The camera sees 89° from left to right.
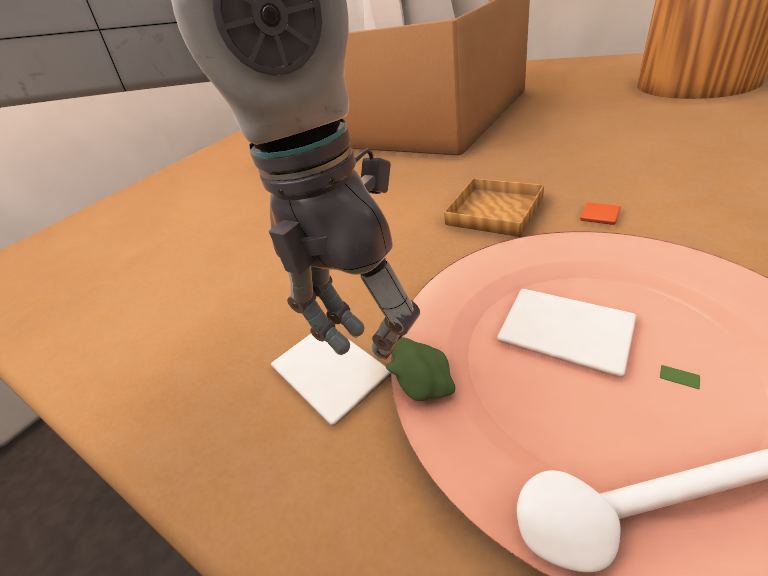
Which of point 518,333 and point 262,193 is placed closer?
point 518,333

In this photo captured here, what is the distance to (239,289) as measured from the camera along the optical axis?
63.2 cm

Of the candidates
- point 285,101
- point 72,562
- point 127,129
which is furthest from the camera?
point 127,129

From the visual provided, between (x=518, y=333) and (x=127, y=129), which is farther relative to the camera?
(x=127, y=129)

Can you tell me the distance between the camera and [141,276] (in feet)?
2.350

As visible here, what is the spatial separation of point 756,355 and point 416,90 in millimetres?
734

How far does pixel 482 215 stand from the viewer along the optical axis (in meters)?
0.673

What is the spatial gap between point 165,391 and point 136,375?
0.065 metres

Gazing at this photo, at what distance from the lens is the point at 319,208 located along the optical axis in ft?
0.756

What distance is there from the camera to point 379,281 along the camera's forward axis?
266mm

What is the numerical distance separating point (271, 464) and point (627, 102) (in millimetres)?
1112

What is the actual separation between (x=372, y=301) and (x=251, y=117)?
0.380 m

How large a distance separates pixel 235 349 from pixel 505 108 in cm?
93.7

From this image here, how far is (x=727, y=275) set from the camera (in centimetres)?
45.2

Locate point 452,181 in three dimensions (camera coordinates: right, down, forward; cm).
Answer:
(14.0, -21.7, 79.7)

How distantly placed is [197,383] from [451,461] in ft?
1.082

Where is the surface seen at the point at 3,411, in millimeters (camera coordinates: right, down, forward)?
(-1316, 427, 1353)

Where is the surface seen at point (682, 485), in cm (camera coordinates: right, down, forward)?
(21.5, 14.2, 28.2)

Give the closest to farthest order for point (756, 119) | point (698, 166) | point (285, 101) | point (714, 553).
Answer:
point (285, 101) → point (714, 553) → point (698, 166) → point (756, 119)

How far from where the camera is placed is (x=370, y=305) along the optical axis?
548 millimetres

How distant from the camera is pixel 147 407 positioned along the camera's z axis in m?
0.474

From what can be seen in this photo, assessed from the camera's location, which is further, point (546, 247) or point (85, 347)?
point (85, 347)

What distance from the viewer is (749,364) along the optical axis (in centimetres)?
38.0
